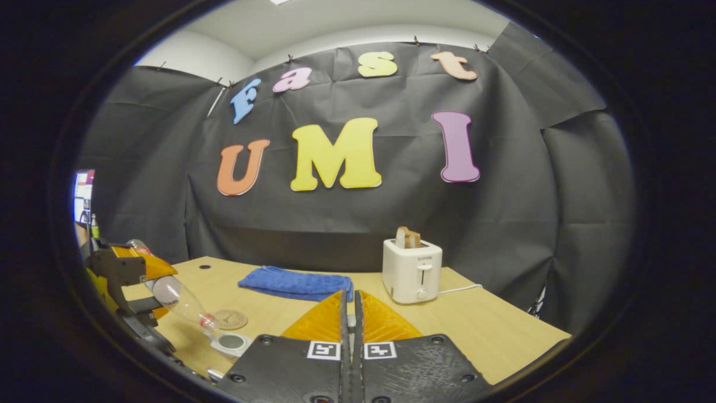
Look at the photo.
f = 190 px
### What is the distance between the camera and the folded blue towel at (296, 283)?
around 49.2 centimeters

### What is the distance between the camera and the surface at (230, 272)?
around 56.2 centimeters

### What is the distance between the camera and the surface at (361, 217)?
around 64.7 centimeters

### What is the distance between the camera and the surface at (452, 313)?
around 31.8 centimeters

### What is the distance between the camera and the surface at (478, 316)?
around 27.7 centimeters

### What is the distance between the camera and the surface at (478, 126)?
around 55.7 centimeters

